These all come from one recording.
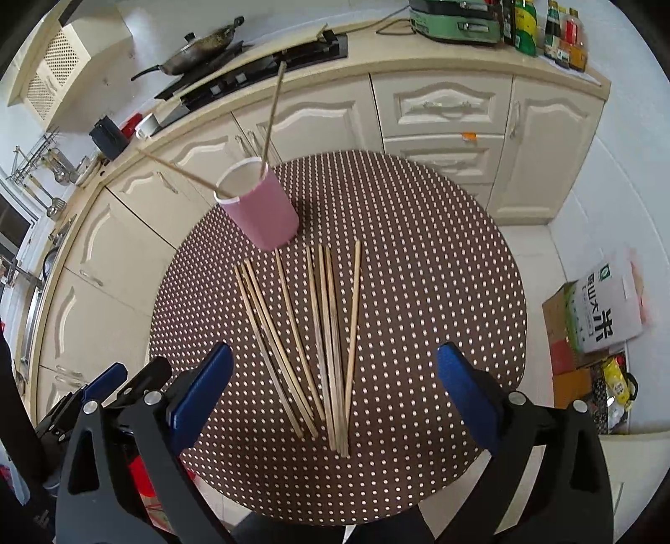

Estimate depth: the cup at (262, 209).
300 mm.
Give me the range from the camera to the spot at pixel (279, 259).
348 mm.
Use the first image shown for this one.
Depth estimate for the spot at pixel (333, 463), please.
214 mm.
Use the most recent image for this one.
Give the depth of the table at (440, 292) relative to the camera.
274 mm.
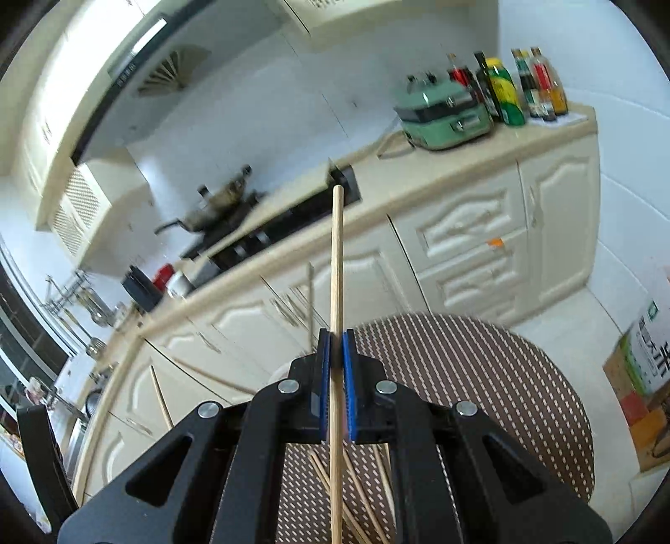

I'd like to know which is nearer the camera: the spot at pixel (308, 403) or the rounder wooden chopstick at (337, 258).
The spot at pixel (308, 403).
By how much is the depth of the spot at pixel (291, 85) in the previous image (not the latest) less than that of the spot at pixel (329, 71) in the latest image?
298 mm.
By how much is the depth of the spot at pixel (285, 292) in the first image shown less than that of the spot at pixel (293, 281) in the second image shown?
432 mm.
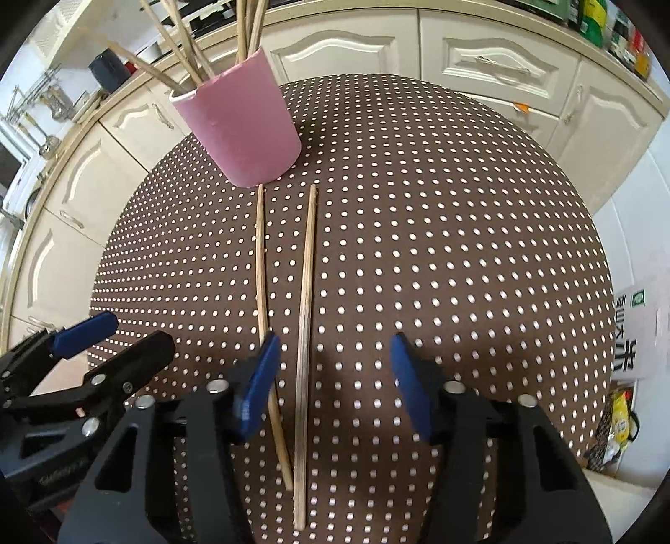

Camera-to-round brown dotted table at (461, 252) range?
156 mm.
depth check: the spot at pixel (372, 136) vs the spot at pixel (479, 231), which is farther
The spot at pixel (372, 136).
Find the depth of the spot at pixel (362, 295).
159 mm.
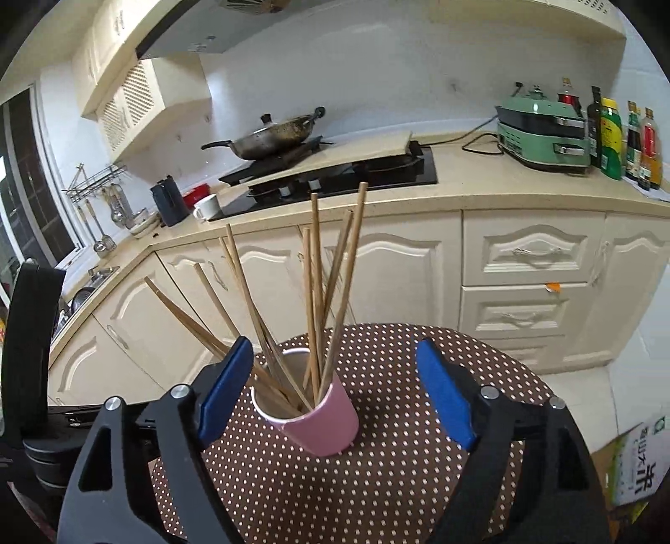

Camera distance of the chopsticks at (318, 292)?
203 mm.
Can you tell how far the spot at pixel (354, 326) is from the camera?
388 mm.
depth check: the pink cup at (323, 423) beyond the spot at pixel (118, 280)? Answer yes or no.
No.
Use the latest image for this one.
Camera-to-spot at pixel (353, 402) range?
284 mm.
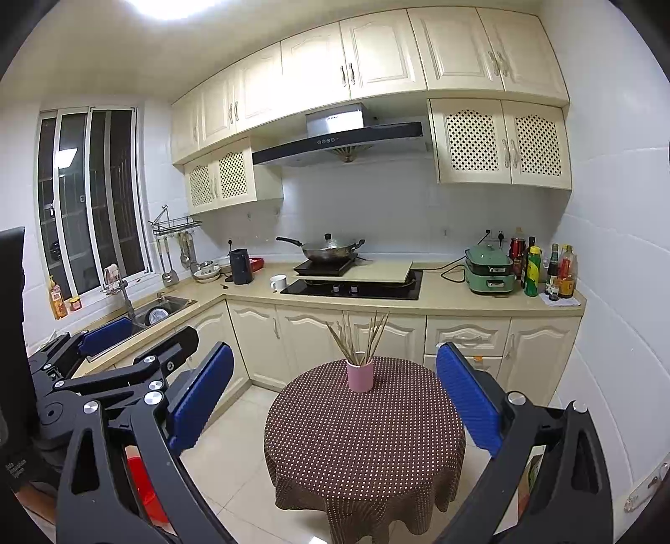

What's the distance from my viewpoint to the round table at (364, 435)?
570 mm.
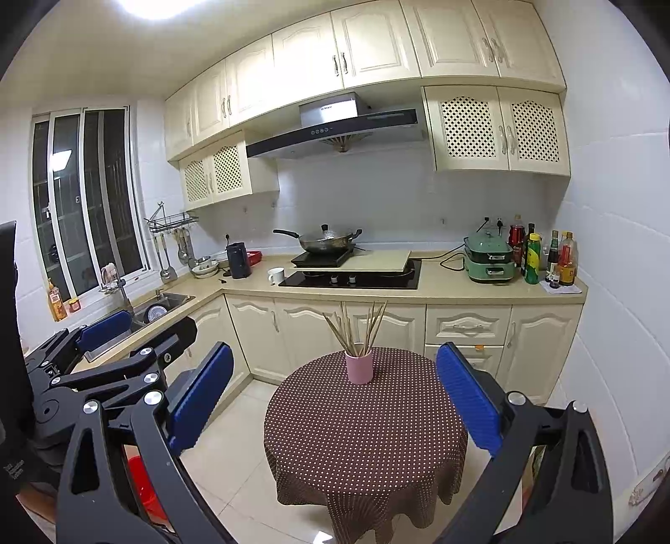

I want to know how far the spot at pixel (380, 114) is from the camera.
913 mm.
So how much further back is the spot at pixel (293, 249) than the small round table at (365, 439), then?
1367 mm.
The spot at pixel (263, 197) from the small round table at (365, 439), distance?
1742 mm.
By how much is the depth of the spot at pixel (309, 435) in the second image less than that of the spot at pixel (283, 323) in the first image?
242 mm.
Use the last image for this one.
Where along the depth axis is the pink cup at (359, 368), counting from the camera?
715 mm.
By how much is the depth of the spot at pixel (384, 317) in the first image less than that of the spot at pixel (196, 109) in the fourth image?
765 mm.
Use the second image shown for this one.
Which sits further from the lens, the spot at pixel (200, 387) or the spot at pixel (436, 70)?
The spot at pixel (200, 387).
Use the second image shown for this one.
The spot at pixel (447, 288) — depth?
765 mm.
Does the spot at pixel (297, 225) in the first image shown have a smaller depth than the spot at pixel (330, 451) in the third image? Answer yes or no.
No.
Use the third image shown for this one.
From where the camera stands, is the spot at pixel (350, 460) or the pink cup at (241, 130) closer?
The spot at pixel (350, 460).
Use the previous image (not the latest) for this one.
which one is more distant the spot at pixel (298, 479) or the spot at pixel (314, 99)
The spot at pixel (314, 99).
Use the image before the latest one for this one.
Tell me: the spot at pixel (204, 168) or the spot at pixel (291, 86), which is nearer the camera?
The spot at pixel (291, 86).
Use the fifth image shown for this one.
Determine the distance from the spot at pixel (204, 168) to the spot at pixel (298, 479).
1916 mm.
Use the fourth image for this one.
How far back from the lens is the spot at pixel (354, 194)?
606 mm.
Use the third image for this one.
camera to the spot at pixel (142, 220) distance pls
243 mm.
